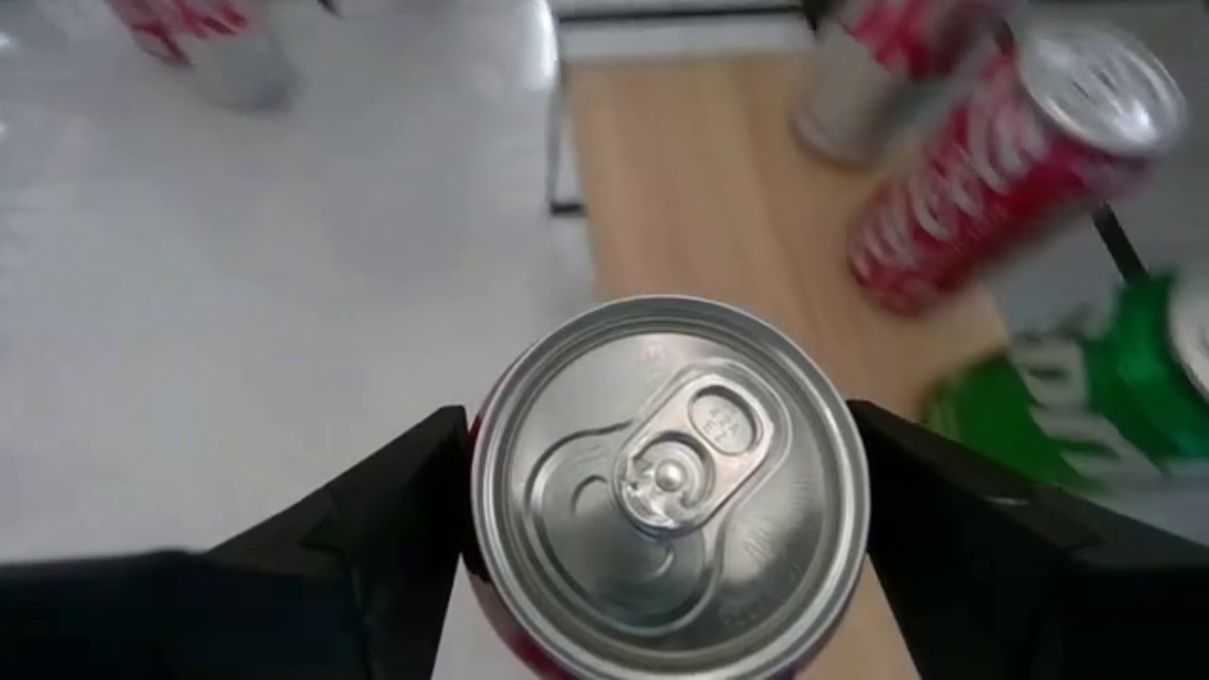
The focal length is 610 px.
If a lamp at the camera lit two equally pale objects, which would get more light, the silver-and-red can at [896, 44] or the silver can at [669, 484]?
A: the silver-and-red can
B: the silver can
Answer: B
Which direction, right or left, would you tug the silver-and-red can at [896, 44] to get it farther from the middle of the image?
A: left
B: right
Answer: B
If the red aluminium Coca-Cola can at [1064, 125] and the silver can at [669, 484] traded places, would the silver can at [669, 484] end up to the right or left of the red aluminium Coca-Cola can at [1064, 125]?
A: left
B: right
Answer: B
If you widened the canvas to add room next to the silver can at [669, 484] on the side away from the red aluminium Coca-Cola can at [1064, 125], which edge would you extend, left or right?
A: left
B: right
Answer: A
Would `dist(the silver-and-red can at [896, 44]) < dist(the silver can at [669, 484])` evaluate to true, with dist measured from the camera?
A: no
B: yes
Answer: A
